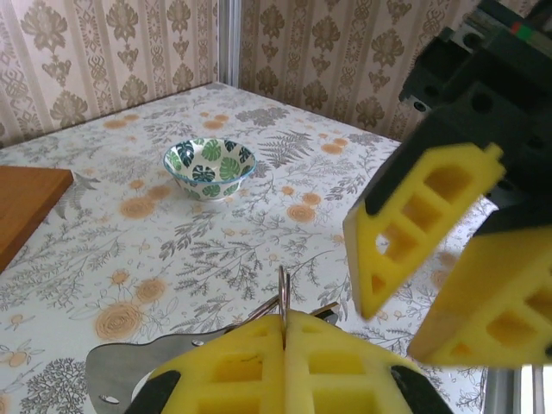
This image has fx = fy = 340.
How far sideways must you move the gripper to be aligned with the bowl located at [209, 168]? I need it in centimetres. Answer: left: 11cm
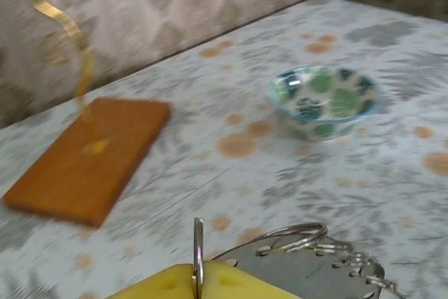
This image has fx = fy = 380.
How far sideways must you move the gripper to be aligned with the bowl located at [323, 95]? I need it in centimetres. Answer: right: 16cm
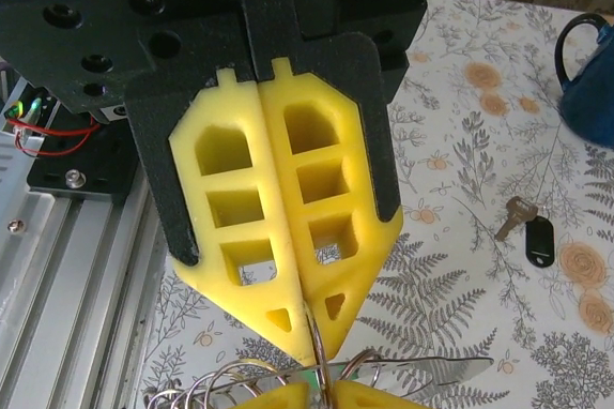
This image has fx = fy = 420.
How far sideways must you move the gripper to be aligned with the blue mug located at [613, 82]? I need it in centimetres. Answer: right: 25cm
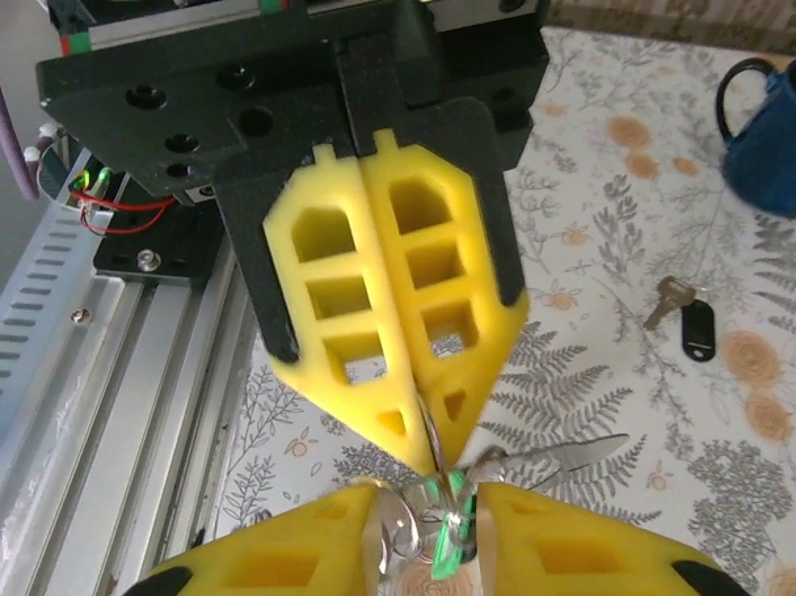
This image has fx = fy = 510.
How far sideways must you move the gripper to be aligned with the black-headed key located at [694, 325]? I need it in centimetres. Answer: right: 18cm
